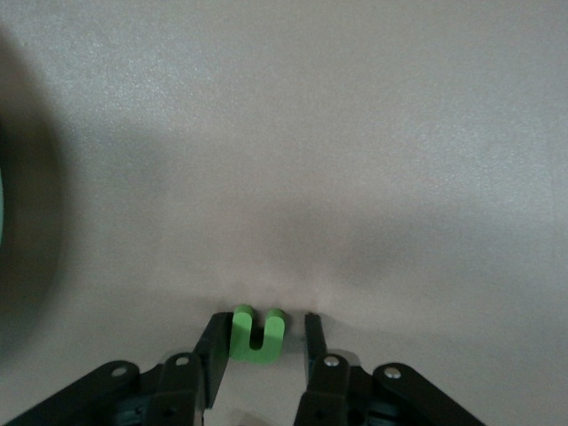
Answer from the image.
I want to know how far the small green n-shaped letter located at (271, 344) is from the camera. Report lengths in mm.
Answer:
151 mm
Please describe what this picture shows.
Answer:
The picture shows the two black fingers of a gripper on either side of a green U-shaped piece, against a plain greyish surface with a dark shadowed area at the left edge.
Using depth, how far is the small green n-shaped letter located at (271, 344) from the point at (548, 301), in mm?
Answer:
131 mm
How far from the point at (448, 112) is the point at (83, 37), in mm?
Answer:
152 mm
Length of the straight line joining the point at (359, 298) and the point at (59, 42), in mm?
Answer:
165 mm
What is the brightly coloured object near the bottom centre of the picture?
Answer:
A green U-shaped letter
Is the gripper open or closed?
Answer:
The gripper is open, with its two fingers apart.
